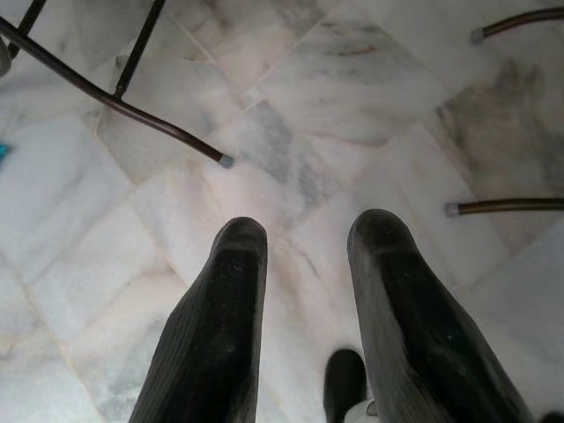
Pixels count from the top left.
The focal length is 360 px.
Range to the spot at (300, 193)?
Maybe 70.9 centimeters.

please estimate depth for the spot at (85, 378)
It's about 65.1 centimeters away.

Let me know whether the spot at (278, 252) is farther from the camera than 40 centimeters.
Yes.

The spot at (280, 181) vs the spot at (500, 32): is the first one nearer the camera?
Yes.

